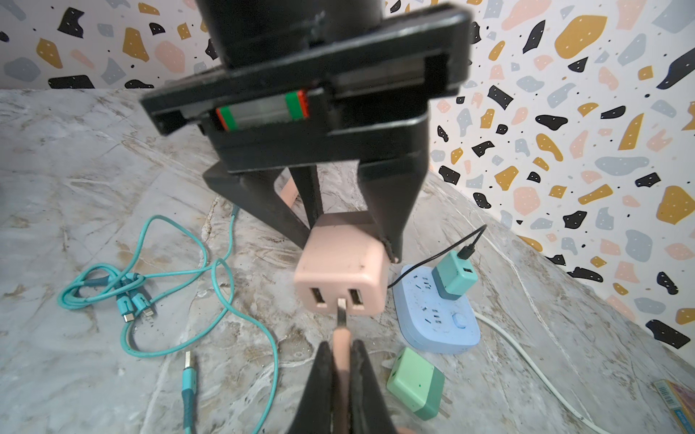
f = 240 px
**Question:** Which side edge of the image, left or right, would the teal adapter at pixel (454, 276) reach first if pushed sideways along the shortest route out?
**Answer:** right

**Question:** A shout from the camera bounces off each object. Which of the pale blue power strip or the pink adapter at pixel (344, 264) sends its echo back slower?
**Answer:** the pale blue power strip

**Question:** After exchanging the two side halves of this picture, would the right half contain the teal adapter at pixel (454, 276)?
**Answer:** no

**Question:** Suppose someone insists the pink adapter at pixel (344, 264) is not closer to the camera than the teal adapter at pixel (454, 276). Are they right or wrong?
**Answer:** wrong

